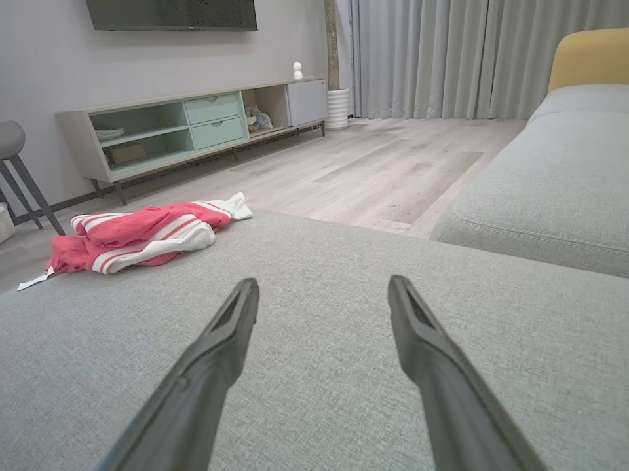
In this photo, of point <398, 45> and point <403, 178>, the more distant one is point <398, 45>.
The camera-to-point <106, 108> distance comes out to 5.6 ft.
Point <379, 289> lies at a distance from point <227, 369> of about 0.7 ft.
